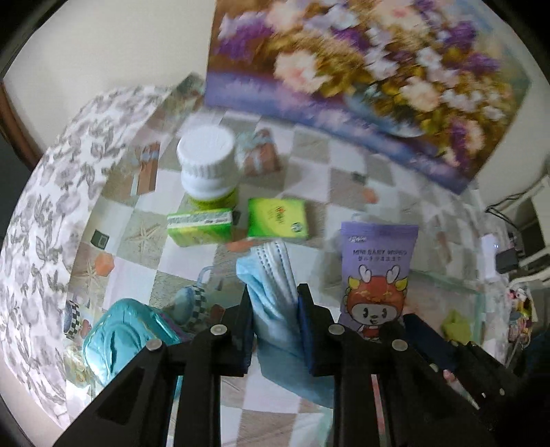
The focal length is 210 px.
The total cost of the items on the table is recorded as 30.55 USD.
Is it the white-capped bottle @ (206, 161) or the counter @ (344, 172) that's farther from the camera?
=> counter
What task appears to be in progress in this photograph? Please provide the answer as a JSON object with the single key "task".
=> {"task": "handling a light blue cloth-like item with a gripper above a table"}
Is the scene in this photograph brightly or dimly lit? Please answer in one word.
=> Brightly
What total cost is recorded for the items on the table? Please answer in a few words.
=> 30.55 USD
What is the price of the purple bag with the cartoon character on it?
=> The price of the purple bag cannot be determined from the photograph.
